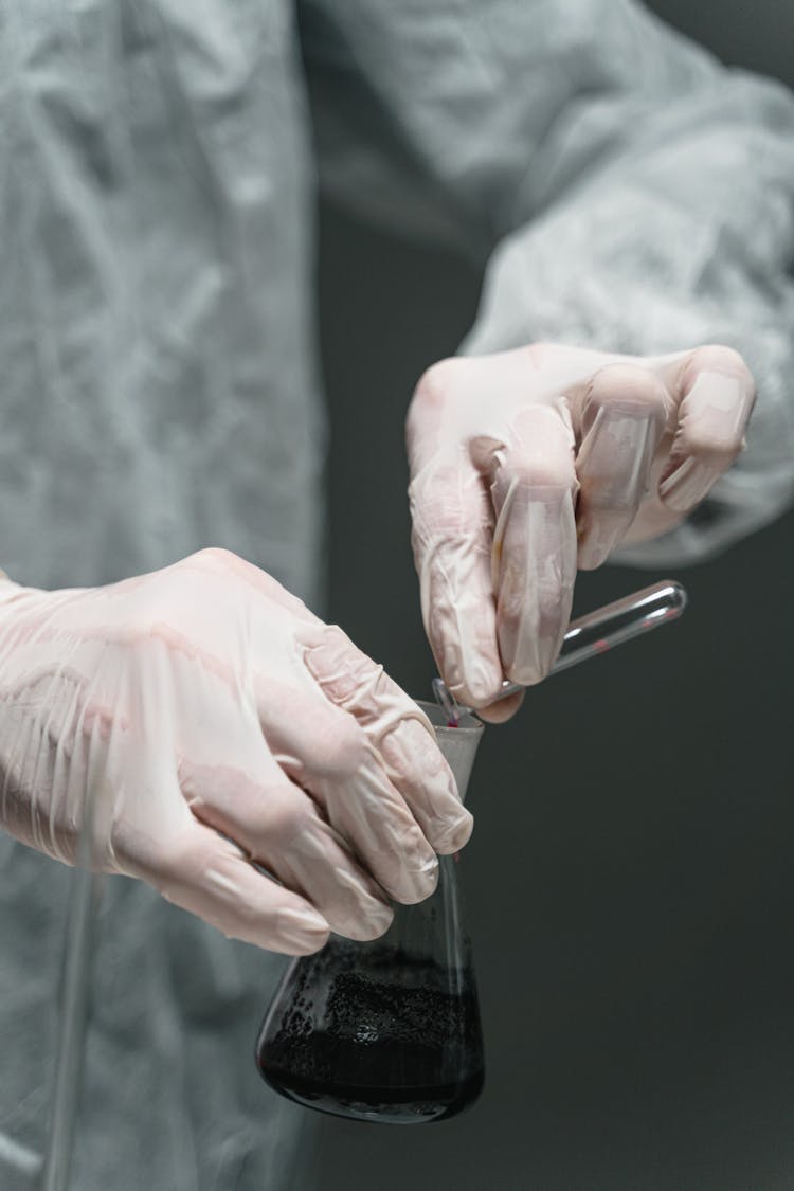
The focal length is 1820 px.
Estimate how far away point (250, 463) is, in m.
0.646
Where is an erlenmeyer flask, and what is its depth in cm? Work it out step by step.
Pixel: (389, 1003)
Edge pixels: (342, 1114), (481, 724)
Apparent size = sqrt((481 - 342)**2 + (1114 - 724)**2) = 414 px
Real size ~ 9.9 cm
Distance = focal length * real size / apparent size = 1820 * 9.9 / 414 = 43.5 cm
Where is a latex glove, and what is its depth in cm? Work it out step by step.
Pixel: (551, 487)
Edge pixels: (425, 627), (700, 348)
Apparent size = sqrt((700 - 425)**2 + (627 - 348)**2) = 392 px
Real size ~ 11.0 cm
Distance = focal length * real size / apparent size = 1820 * 11.0 / 392 = 51.1 cm
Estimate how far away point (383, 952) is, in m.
0.440
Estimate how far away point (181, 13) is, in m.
0.623
